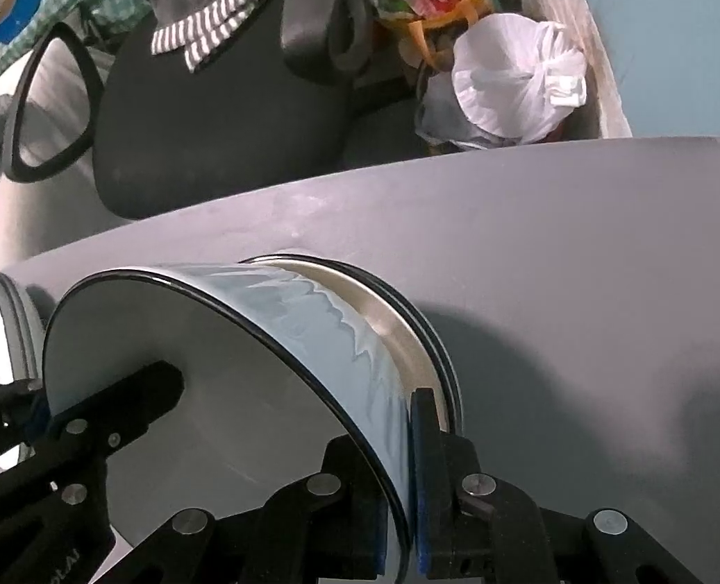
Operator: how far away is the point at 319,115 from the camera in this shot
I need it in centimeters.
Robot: 46 cm.
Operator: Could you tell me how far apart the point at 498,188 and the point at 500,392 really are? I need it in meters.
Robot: 0.09 m.
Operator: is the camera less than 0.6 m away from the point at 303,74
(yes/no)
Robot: Yes.
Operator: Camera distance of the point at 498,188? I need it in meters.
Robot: 0.18 m.
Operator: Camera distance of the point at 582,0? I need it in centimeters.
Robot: 41 cm.
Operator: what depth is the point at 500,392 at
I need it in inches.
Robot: 7 in.
